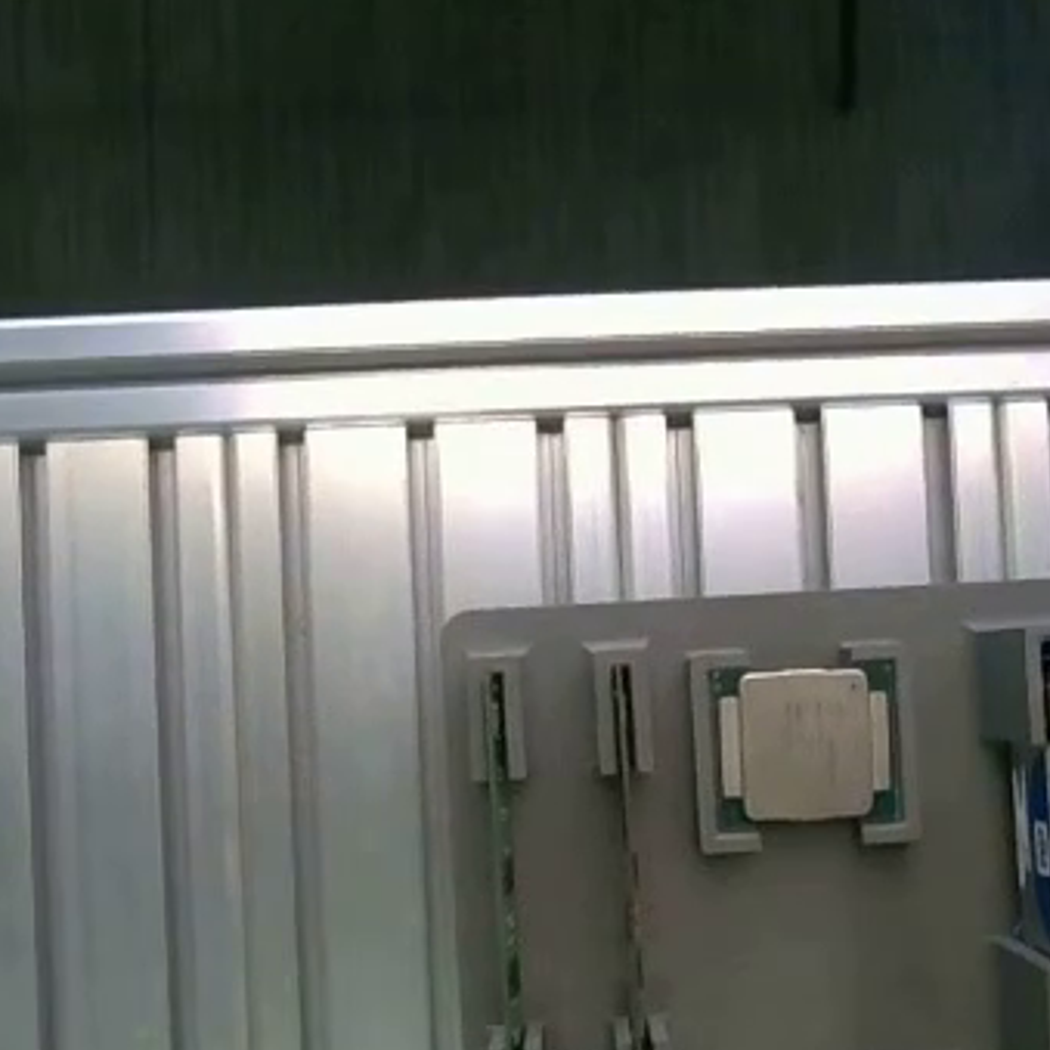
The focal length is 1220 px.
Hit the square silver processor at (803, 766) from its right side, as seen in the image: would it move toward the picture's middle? yes
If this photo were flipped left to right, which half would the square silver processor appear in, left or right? left
